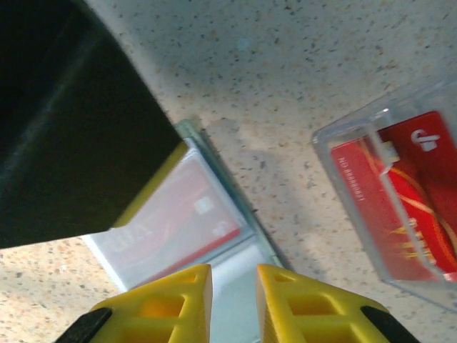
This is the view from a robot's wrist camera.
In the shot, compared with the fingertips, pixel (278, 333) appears lower.
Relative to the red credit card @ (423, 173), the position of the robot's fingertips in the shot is lower.
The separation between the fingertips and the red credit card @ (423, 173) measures 3.9 inches.
